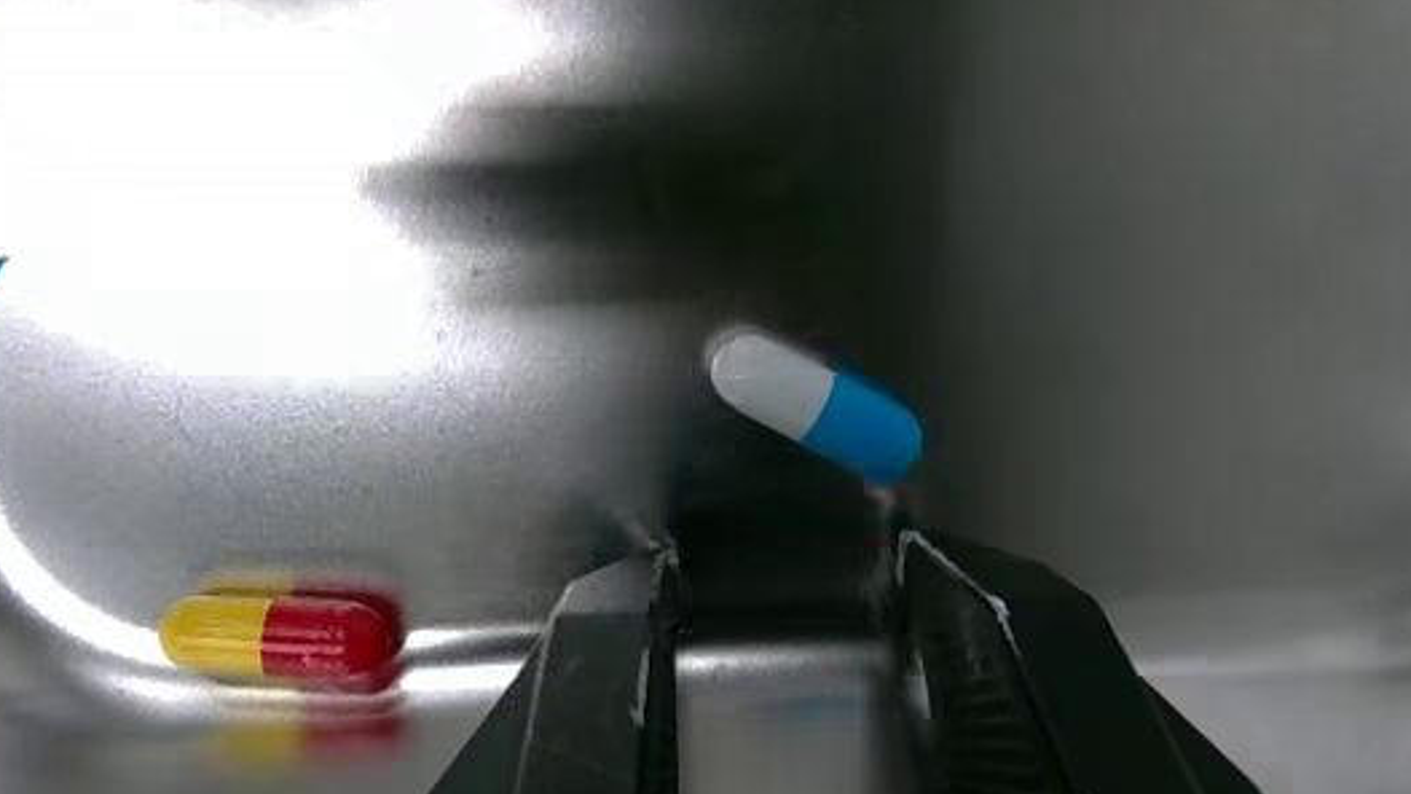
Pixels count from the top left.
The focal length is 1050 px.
With image x growing to the right, if the target is the small blue-white capsule at column 832, row 411 and the gripper is at the red-yellow capsule at column 229, row 637, is the error (target x minus gripper x) negative or positive?
Options: negative | positive
=> positive
Seen through the front of a slide of this image, which side holds the red-yellow capsule at column 229, row 637, left or right?
Options: left | right
=> left
